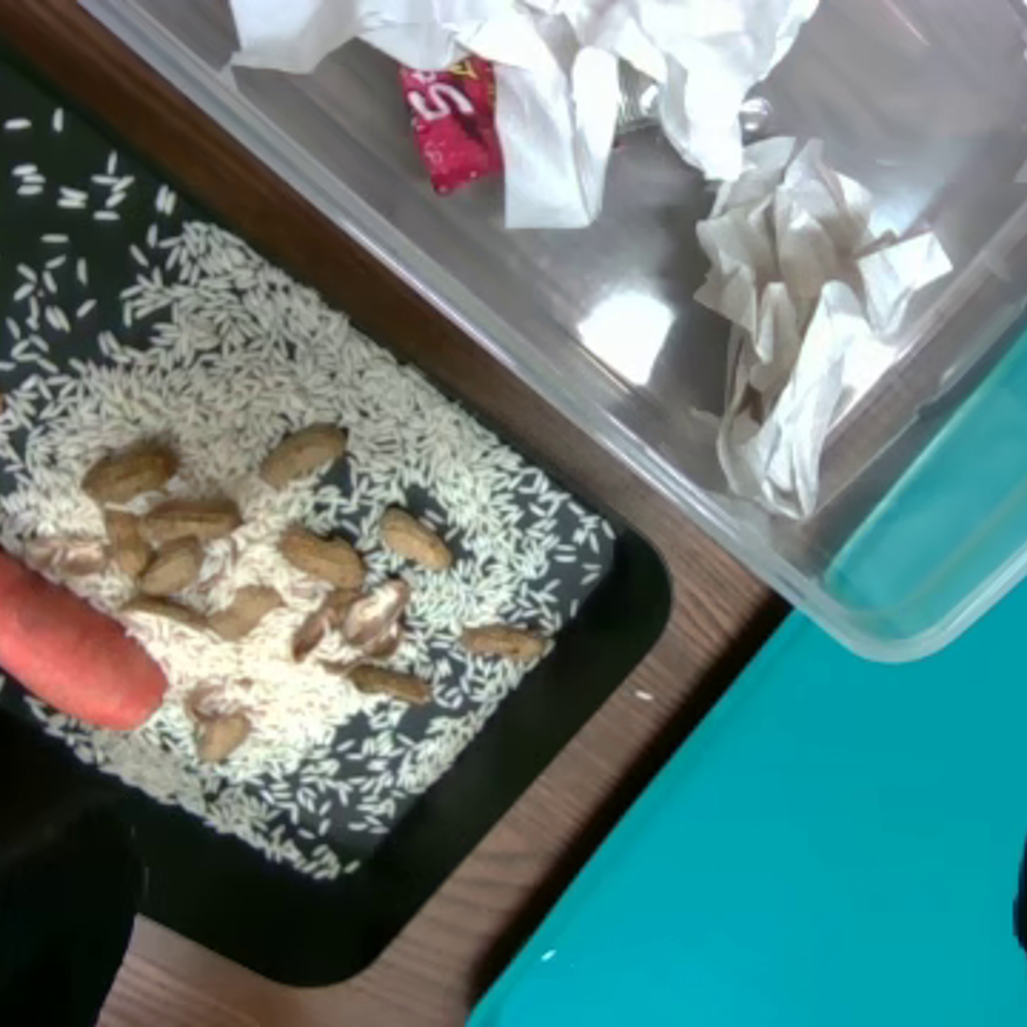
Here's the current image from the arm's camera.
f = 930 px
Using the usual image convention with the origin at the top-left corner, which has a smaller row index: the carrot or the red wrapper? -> The red wrapper
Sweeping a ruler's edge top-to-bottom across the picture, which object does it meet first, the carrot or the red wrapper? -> The red wrapper
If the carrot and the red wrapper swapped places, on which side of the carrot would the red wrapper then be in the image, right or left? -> Left
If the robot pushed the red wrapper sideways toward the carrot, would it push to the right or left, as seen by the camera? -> Left
